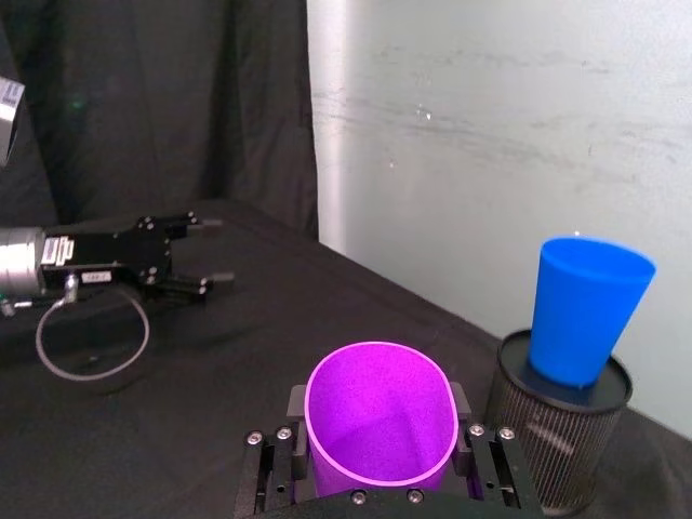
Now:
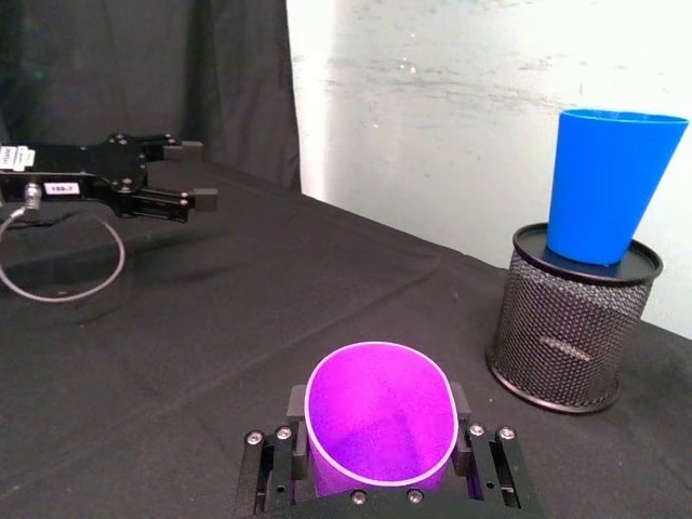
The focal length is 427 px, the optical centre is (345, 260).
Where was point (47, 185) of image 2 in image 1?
[83, 274]
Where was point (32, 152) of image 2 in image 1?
[72, 243]
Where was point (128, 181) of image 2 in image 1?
[153, 270]
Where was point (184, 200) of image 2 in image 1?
[203, 288]
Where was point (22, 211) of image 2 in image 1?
[61, 302]
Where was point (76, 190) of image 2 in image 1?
[108, 278]
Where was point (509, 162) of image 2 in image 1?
[519, 213]
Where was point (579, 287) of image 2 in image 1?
[551, 411]
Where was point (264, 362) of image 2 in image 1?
hidden
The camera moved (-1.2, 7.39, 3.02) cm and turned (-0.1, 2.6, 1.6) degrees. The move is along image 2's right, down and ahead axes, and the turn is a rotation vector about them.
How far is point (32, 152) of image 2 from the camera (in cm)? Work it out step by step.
Same point in image 1: (72, 243)
Lens distortion: small
Without the rotation = (72, 243) rotated by (0.1, -2.6, -1.6) degrees = (43, 250)
Disparity in y = 250 − 152 = 98 px
Pixels from centre = 250 − 260 = -10 px
Depth = (focal length × move down − pixels from centre × move ahead) / disparity = (427 × 7.39 − (-10) × 3.02) / 98 = (3155.53 − (-30.2)) / 98 = 3185.73 / 98 = 32.5 cm
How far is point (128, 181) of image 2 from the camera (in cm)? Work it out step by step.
Same point in image 1: (153, 270)
Lens distortion: small
Without the rotation = (153, 270) rotated by (0.1, -2.6, -1.6) degrees = (130, 275)
Disparity in y = 275 − 181 = 94 px
Pixels from centre = 275 − 260 = 15 px
Depth = (focal length × move down − pixels from centre × move ahead) / disparity = (427 × 7.39 − 15 × 3.02) / 94 = (3155.53 − 45.3) / 94 = 3110.23 / 94 = 33.1 cm
